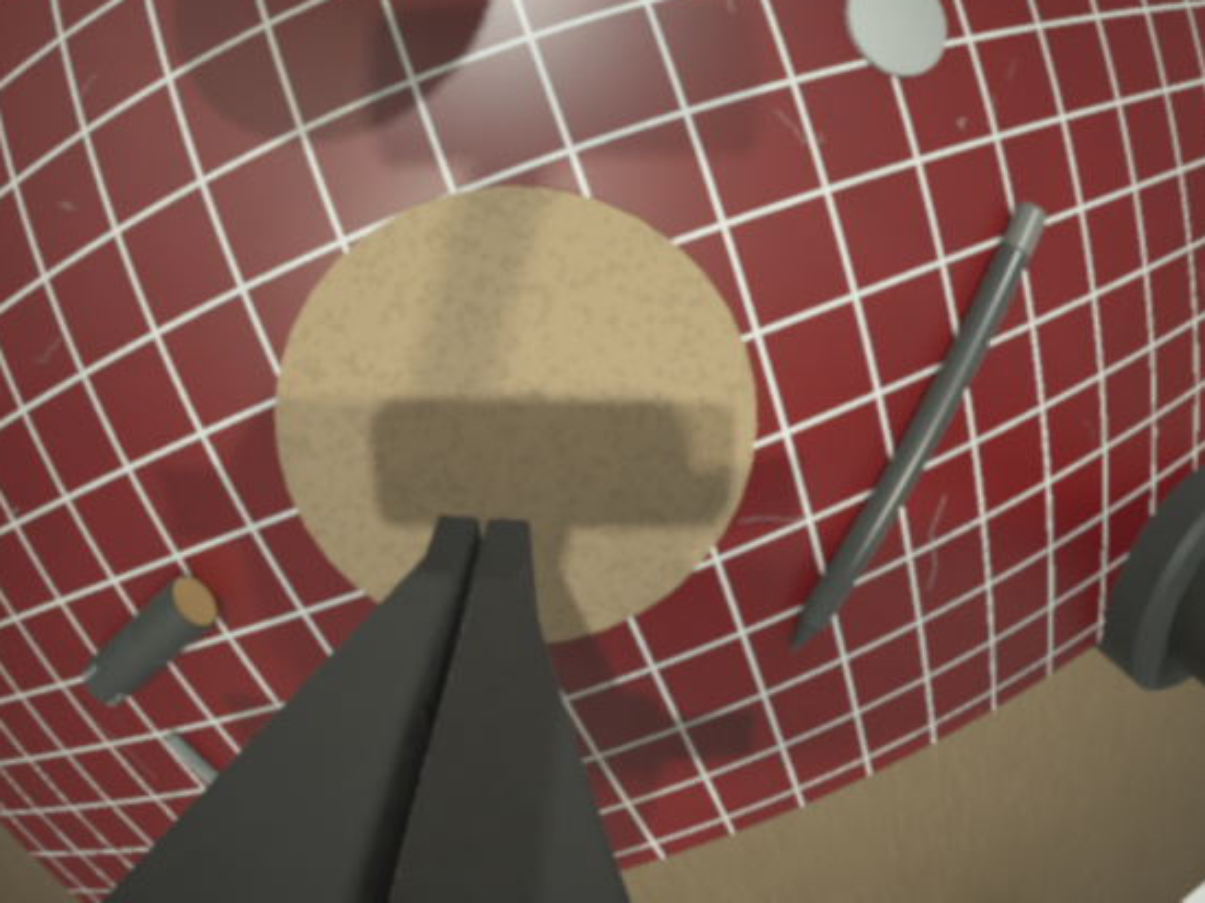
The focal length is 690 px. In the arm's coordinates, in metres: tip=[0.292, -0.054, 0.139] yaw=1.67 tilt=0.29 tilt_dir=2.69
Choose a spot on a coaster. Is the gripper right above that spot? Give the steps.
Coaster: pixel (520, 399)
Spot straight below the gripper: (497, 455)
Gap right in the image ≈ 0.004 m
Gap up in the image ≈ 0.012 m
Image right, in the arm's axes = (cos(yaw), sin(yaw)) = (cos(1.67), sin(1.67)) = (-0.099, 0.995)
Image up, in the arm's axes = (-sin(yaw), cos(yaw)) = (-0.995, -0.099)
Move = gap right * image right + gap up * image up = 0.004 * (-0.099, 0.995) + 0.012 * (-0.995, -0.099) = (-0.012, 0.003) m
Goal = tip + move = (0.292, -0.054) + (-0.012, 0.003) = (0.280, -0.051) m
Distance to move = sqrt((-0.012)^2 + 0.003^2) = 0.012 m
Lined up (within 0.02 m)? 0.012 < 0.02, so yes
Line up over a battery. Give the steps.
Battery: pixel (150, 641)
Spot straight below the gripper: (497, 455)
Gap right in the image ≈ -0.088 m
Gap up in the image ≈ -0.045 m
Image right, in the arm's axes = (cos(yaw), sin(yaw)) = (cos(1.67), sin(1.67)) = (-0.099, 0.995)
Image up, in the arm's axes = (-sin(yaw), cos(yaw)) = (-0.995, -0.099)
Move = gap right * image right + gap up * image up = -0.088 * (-0.099, 0.995) + (-0.045) * (-0.995, -0.099) = (0.053, -0.083) m
Goal = tip + move = (0.292, -0.054) + (0.053, -0.083) = (0.345, -0.137) m
Distance to move = sqrt(0.053^2 + (-0.083)^2) = 0.098 m
Lined up already (within 0.02 m)? 0.098 >= 0.02, so no
